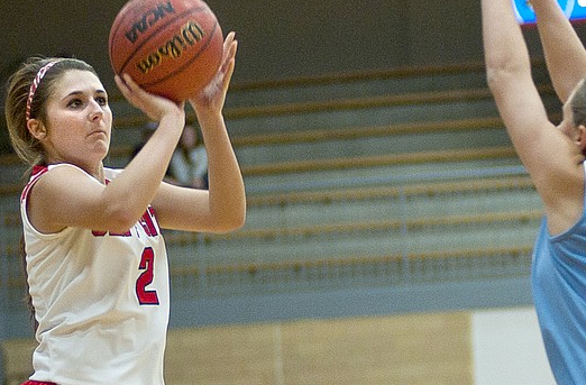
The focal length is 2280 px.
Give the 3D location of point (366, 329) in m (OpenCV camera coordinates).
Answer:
(0.60, 1.12, 18.69)

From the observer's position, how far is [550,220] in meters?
4.31

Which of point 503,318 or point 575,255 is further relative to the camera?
point 503,318

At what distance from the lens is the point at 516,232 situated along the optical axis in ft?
62.8

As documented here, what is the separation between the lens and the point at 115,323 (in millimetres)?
4951

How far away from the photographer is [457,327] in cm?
1843

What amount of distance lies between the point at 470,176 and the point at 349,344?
2.50 m

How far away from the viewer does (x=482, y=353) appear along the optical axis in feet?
60.3

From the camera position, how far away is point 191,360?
1899cm

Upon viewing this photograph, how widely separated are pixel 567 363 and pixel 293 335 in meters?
14.6

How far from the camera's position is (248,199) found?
2004 centimetres

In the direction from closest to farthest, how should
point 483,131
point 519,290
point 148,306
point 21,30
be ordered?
point 148,306 < point 519,290 < point 483,131 < point 21,30

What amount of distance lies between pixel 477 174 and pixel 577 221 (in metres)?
14.9

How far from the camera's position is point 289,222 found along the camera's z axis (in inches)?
790

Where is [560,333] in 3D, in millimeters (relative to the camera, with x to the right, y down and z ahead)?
(504, 266, 4282)

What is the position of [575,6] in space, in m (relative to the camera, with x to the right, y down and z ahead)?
(1.51, -1.00, 12.13)

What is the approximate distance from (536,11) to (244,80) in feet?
66.1

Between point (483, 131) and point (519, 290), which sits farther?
point (483, 131)

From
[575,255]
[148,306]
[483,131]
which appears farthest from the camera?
[483,131]

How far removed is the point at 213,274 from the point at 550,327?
15.3 metres

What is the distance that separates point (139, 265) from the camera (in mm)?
5055

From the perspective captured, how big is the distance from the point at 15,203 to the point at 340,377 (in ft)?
14.7

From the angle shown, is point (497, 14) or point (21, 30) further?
point (21, 30)
